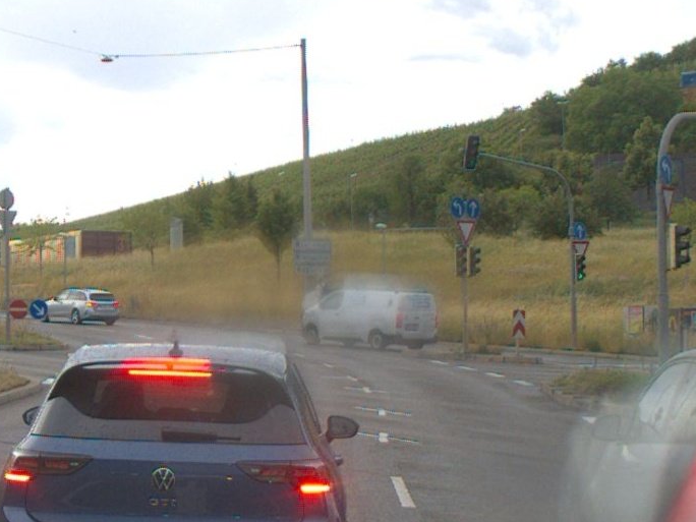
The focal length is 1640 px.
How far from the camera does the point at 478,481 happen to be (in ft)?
58.8

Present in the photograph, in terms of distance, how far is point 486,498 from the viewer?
16.3 m

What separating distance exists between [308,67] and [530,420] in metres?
46.0

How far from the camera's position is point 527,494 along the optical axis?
16877 mm

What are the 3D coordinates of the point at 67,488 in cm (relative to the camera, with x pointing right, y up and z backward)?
(-129, -100, -743)

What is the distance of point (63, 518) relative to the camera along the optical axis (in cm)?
745

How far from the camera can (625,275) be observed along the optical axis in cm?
8135

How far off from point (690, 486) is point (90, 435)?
114 inches

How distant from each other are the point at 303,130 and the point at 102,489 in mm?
64147

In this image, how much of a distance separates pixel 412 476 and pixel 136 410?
36.3 ft

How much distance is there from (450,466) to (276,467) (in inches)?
477

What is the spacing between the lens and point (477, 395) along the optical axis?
32.5 metres

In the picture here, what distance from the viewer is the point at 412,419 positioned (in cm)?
2658

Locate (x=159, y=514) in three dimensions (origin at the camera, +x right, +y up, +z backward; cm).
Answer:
(-86, -110, -741)

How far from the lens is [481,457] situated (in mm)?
21014

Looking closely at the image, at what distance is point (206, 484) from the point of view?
24.4 ft

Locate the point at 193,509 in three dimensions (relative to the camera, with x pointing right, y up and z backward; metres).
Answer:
(-0.70, -1.08, -7.43)
